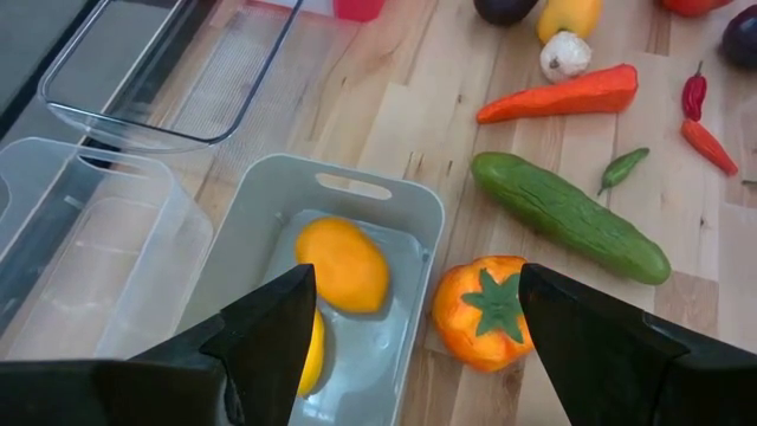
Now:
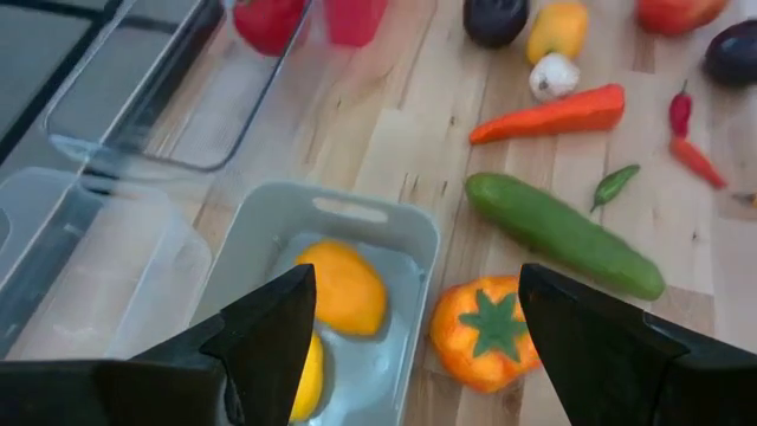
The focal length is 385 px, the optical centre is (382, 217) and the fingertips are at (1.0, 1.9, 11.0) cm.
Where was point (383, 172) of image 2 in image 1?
[388, 150]
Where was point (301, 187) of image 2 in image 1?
[304, 162]
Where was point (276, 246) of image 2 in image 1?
[278, 222]
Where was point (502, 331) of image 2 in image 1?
[505, 312]
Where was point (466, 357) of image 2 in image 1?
[468, 337]
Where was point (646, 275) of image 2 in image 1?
[651, 259]
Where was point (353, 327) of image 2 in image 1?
[354, 304]
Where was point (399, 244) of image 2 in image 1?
[402, 223]
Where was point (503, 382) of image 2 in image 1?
[504, 363]
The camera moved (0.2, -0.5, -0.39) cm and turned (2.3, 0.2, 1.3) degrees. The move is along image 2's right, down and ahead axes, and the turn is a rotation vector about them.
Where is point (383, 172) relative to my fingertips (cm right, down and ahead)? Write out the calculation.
Match in image 1: (388, 150)
Lens distortion: small
Without the rotation = (388, 150) rotated by (-2.3, -0.2, -1.3) degrees = (385, 166)
Shift in y = 166 - 172 = -6 px, too small to triangulate
Depth ~ 36.1 cm
Right of the camera = (x - centre x) * depth / focal length = (383 - 382) * 36.1 / 385 = 0.1 cm
Down from the camera = (y - centre y) * depth / focal length = (172 - 217) * 36.1 / 385 = -4.2 cm
Offset = (right, down, depth) - fingertips = (0.1, -4.2, 36.1) - (1.0, 1.9, 11.0) = (-0.9, -6.1, 25.1) cm
Between the fingers? no
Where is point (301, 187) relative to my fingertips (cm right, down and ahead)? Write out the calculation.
Match in image 1: (304, 162)
Lens distortion: small
Without the rotation = (304, 162) rotated by (-2.3, -0.2, -1.3) degrees = (302, 179)
Shift in y = 179 - 187 = -8 px, too small to triangulate
Depth ~ 26.9 cm
Right of the camera = (x - centre x) * depth / focal length = (301 - 382) * 26.9 / 385 = -5.7 cm
Down from the camera = (y - centre y) * depth / focal length = (187 - 217) * 26.9 / 385 = -2.1 cm
Offset = (right, down, depth) - fingertips = (-5.7, -2.1, 26.9) - (1.0, 1.9, 11.0) = (-6.7, -4.0, 15.9) cm
Between the fingers? no
